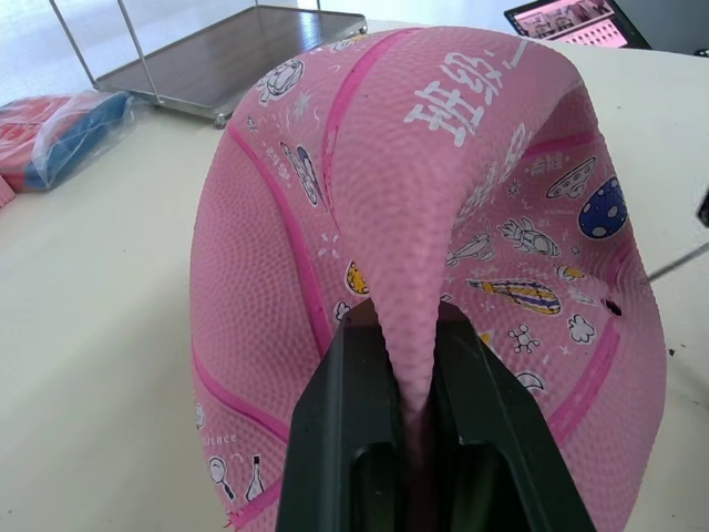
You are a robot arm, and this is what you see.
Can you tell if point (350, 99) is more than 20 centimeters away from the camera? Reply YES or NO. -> NO.
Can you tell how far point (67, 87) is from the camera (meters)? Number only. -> 0.480
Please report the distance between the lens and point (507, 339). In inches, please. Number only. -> 4.2
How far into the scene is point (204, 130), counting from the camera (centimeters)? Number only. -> 41.5
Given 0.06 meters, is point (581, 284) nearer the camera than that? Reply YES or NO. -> NO.
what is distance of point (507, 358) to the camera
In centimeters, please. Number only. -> 10.3
